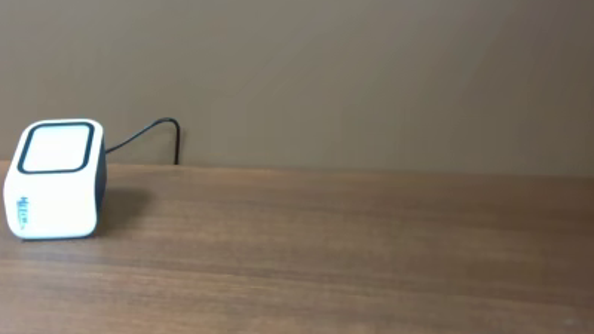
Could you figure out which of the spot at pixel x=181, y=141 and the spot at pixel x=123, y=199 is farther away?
the spot at pixel x=181, y=141

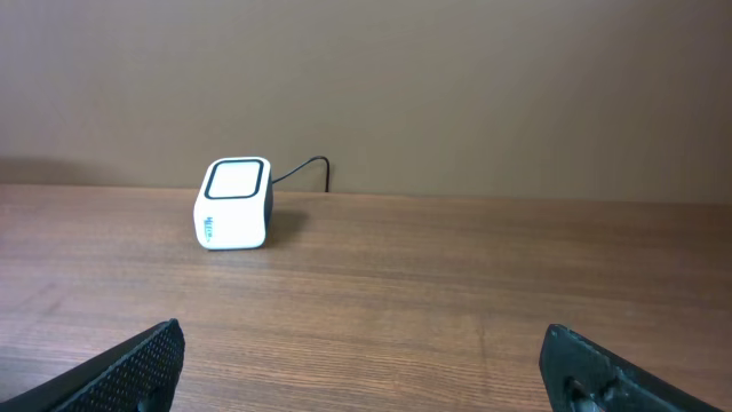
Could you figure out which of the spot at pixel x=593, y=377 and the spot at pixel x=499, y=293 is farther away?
the spot at pixel x=499, y=293

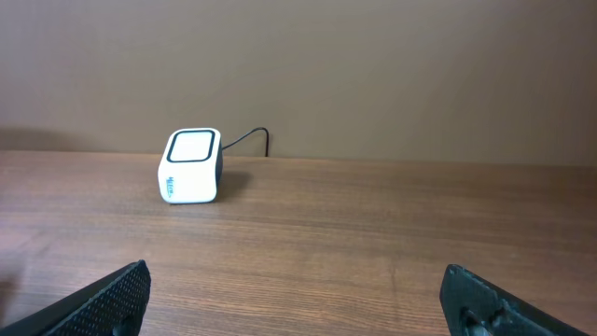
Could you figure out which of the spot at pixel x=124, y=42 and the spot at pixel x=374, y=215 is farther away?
the spot at pixel x=124, y=42

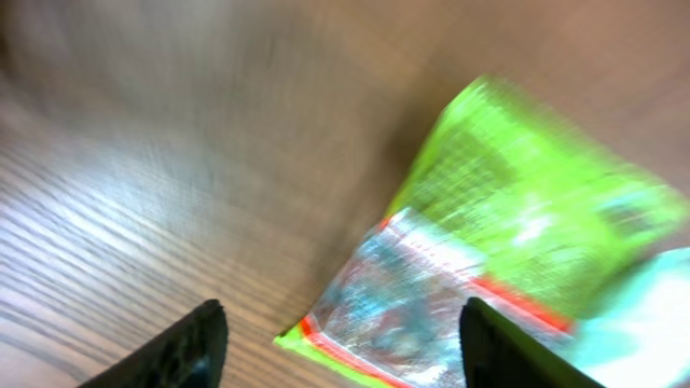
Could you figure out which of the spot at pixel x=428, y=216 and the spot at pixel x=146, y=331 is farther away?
the spot at pixel x=146, y=331

